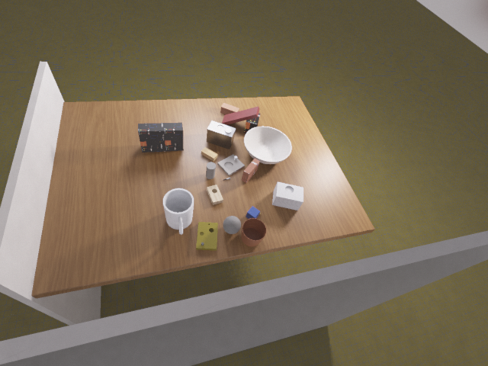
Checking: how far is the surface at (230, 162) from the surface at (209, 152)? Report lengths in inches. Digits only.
4
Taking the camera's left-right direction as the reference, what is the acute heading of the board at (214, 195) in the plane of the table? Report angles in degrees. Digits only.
67
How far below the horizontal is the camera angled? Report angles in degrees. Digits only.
53
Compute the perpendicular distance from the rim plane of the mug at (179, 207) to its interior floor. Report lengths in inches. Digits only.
4
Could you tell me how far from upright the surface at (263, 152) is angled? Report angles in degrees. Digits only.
90
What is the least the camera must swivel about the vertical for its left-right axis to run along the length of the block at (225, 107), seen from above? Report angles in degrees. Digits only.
19
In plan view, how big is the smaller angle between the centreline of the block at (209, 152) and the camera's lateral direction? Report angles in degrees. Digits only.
31
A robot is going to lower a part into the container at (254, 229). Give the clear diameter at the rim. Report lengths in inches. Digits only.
3
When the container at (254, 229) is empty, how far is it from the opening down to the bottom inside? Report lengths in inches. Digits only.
2
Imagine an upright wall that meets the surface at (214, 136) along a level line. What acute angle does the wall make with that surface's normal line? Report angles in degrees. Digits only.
89
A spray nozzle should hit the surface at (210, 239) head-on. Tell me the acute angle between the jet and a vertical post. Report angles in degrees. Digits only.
0
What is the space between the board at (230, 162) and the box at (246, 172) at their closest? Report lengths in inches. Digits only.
1
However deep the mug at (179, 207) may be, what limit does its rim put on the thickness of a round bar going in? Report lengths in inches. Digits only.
3
